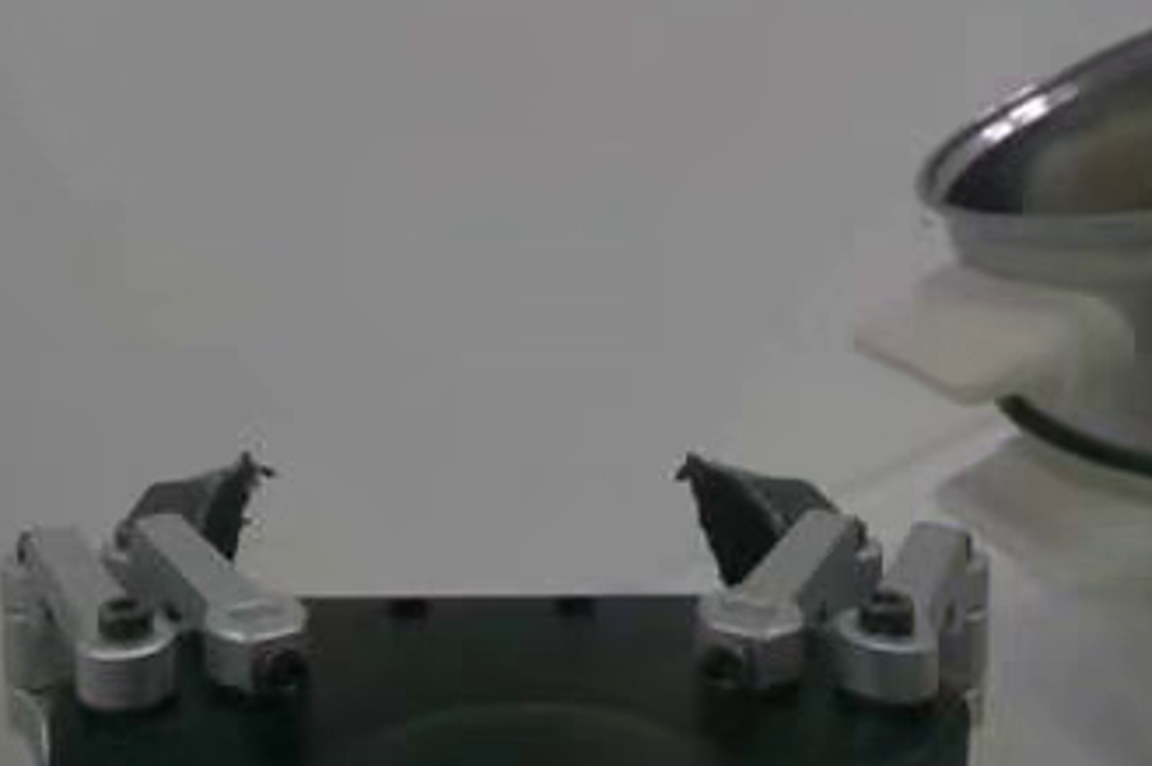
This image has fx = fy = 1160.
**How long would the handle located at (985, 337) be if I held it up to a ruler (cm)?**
My estimate is 7.3 centimetres.

